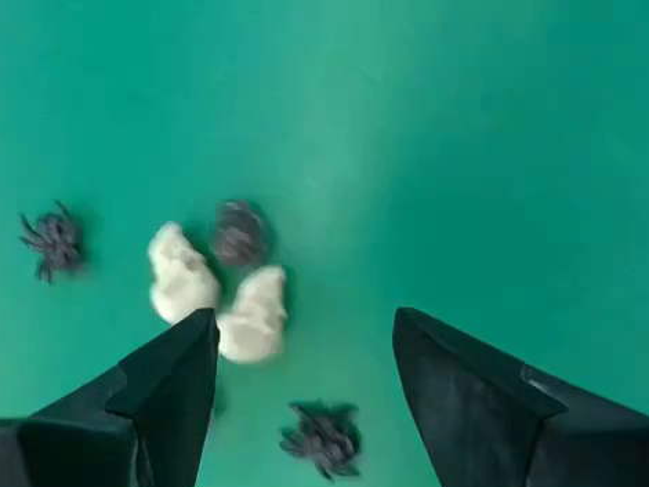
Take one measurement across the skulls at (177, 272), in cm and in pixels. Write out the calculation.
True size ≈ 1.9 cm
Opposite edges: (151, 288), (204, 257)
Size in the image = √((204 - 151)² + (288 - 257)²) = 61 px
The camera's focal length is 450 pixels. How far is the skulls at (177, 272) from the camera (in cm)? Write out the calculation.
Depth = focal length · true size / size in the image = 450 · 1.9 / 61 = 14.0 cm
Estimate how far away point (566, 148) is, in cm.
11.4
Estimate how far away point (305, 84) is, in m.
0.132
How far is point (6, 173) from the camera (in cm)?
16.4
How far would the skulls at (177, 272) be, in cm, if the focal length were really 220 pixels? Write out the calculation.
Depth = focal length · true size / size in the image = 220 · 1.9 / 61 = 6.9 cm
